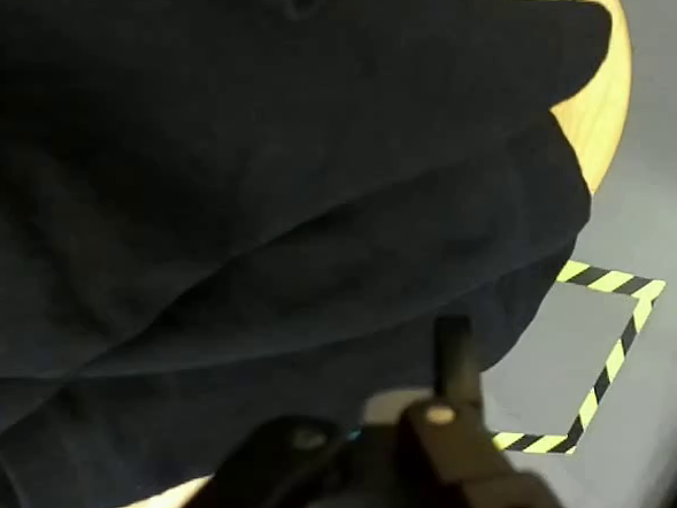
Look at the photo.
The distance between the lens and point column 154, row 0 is 10 inches.
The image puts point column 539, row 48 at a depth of 12 inches.
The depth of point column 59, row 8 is 10 inches.
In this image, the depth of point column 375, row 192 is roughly 12 inches.
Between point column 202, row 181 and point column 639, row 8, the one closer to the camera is point column 202, row 181.
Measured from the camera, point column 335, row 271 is 12 inches away.
